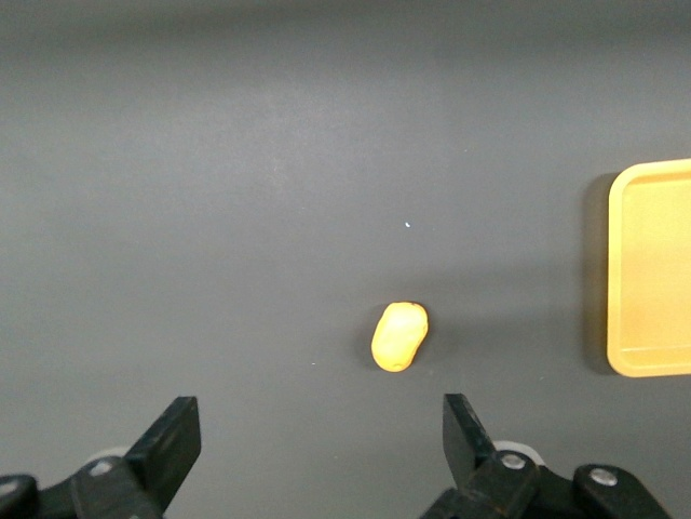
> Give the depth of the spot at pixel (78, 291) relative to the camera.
about 577 mm
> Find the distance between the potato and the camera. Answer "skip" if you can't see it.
about 528 mm
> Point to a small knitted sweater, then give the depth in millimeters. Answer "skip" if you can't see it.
skip
